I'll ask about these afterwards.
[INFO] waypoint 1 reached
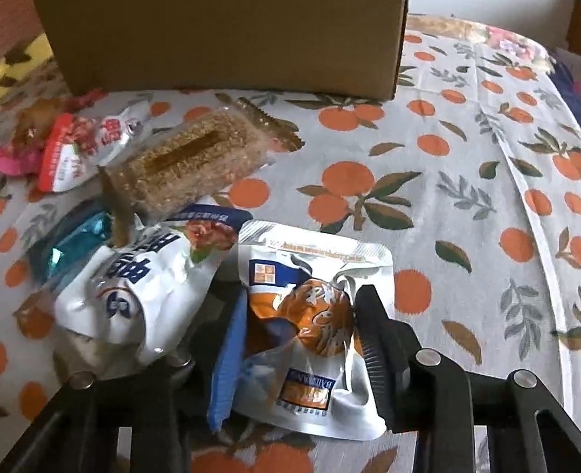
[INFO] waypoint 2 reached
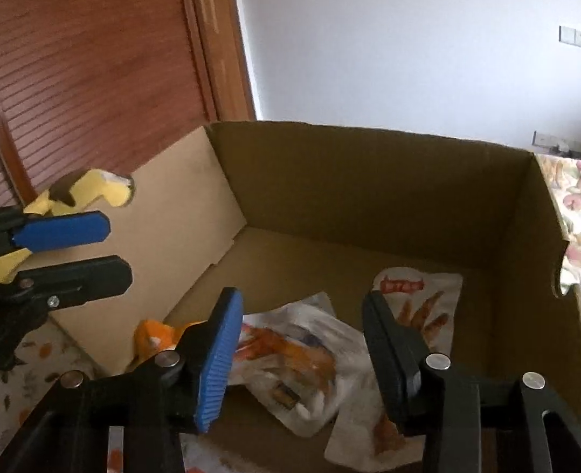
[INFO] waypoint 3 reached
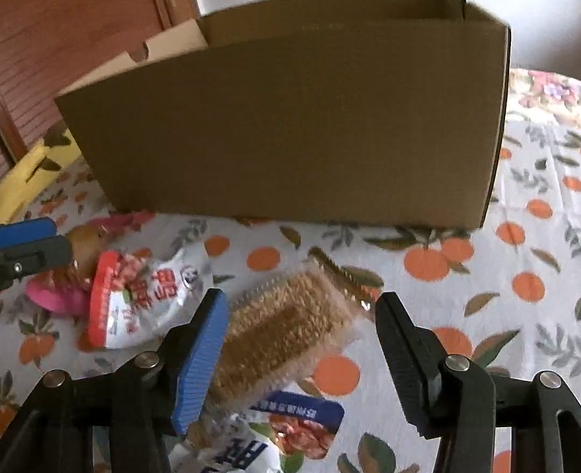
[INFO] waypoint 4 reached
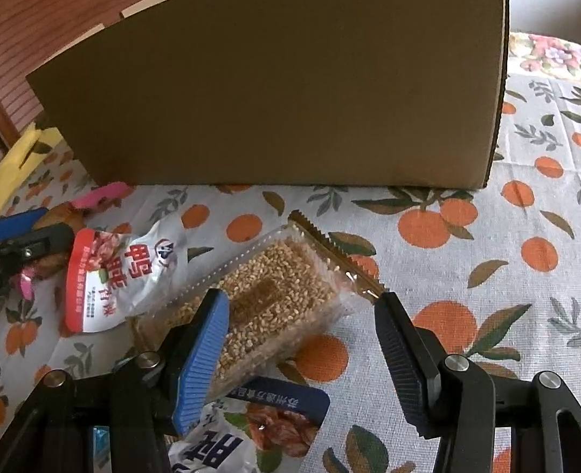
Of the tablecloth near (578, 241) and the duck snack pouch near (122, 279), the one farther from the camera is the duck snack pouch.
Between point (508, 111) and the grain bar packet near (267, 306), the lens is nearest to the grain bar packet near (267, 306).
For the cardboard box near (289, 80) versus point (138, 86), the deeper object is point (138, 86).
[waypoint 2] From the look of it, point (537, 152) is 1436 millimeters from the camera.
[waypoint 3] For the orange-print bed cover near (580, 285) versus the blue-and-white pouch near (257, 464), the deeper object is the orange-print bed cover.
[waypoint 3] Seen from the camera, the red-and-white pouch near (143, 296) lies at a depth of 187 millimeters.
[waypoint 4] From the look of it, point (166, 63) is 143 millimeters from the camera.
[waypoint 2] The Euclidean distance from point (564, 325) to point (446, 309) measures 125 millimeters.
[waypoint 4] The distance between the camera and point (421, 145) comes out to 148 millimeters.
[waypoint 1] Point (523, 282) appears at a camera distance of 128 millimeters.
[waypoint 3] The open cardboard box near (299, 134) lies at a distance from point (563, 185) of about 205 millimeters.
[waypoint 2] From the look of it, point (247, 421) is 204 millimeters from the camera.
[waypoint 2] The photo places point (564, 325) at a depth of 104 millimeters.
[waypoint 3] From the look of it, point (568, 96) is 728 millimeters from the camera.
